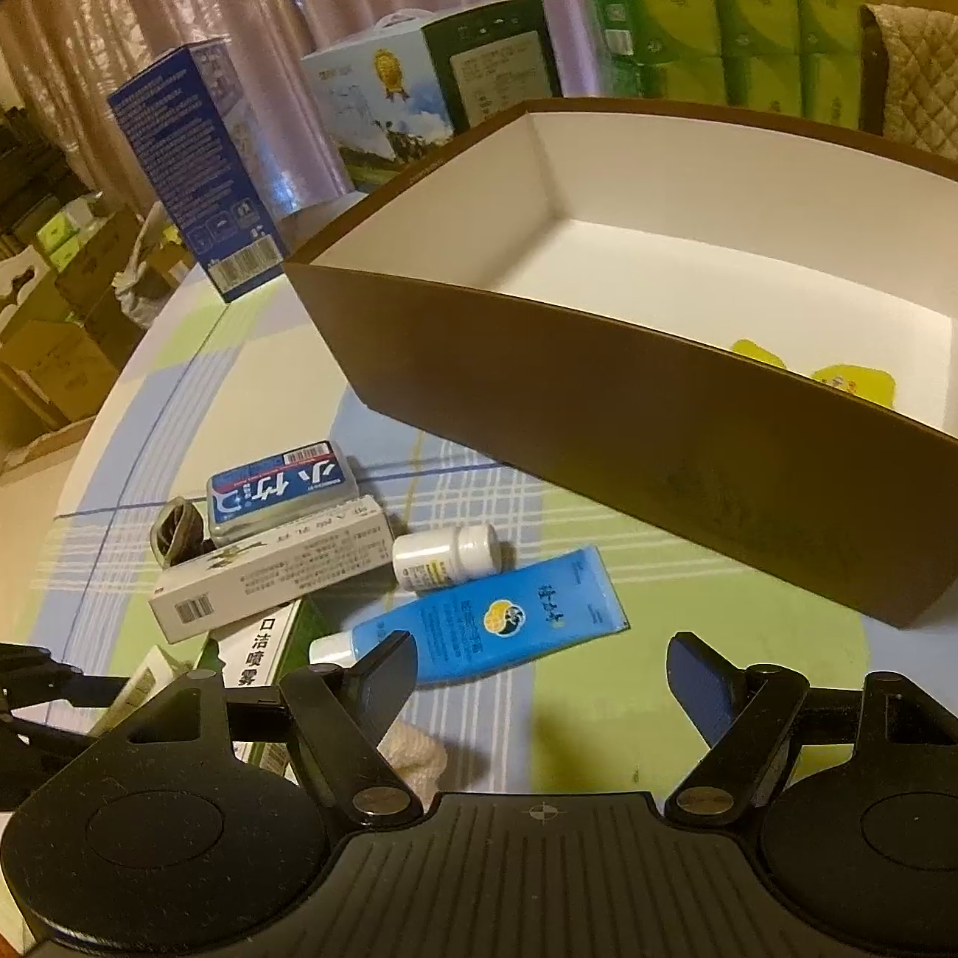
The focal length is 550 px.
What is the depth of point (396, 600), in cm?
26.8
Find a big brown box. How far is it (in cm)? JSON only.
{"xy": [545, 311], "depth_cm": 17.7}
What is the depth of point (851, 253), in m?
0.31
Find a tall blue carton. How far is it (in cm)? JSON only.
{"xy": [185, 118], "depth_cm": 32.1}
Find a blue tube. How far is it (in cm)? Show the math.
Position in the image: (480, 626)
Edge pixels: (472, 580), (499, 668)
Size in pixels = sqrt((499 - 472)^2 + (668 - 580)^2) = 92 px
True size: about 4.2 cm
Distance = focal length * true size / size in pixels = 550 * 4.2 / 92 = 25.1 cm
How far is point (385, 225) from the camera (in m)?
0.30
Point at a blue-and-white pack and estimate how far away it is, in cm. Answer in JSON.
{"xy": [263, 494], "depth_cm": 26.5}
